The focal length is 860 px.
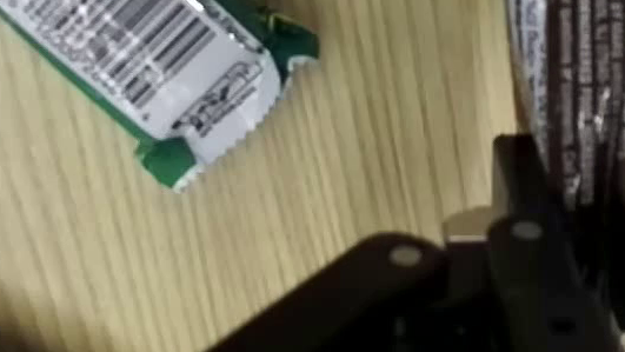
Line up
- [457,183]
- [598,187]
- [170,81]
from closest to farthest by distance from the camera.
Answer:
[598,187] < [170,81] < [457,183]

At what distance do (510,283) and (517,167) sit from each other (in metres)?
0.045

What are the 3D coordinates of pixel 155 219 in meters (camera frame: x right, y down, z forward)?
(-0.039, 0.011, 0.227)

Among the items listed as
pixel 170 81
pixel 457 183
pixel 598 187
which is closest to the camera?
pixel 598 187

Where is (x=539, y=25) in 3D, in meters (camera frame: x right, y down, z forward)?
(0.036, -0.024, 0.133)

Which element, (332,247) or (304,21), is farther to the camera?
(332,247)

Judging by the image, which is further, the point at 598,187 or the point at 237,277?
the point at 237,277

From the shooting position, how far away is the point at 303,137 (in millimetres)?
216

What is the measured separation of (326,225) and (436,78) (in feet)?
0.158

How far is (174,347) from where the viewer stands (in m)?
0.242

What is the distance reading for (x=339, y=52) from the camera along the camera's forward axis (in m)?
0.207

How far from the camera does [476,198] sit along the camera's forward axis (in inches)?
8.69

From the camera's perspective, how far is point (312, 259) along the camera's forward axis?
0.752 feet

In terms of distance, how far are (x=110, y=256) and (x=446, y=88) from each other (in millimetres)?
97

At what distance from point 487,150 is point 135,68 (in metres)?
0.088

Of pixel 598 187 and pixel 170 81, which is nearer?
pixel 598 187

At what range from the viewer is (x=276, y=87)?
187 millimetres

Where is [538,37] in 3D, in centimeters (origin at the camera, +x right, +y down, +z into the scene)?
(3.6, -2.2, 13.4)

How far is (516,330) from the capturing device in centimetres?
9.7

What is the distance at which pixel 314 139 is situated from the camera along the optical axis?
216mm

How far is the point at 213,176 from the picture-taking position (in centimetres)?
22.2

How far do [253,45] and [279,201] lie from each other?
0.052 metres

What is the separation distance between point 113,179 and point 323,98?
5.7 cm
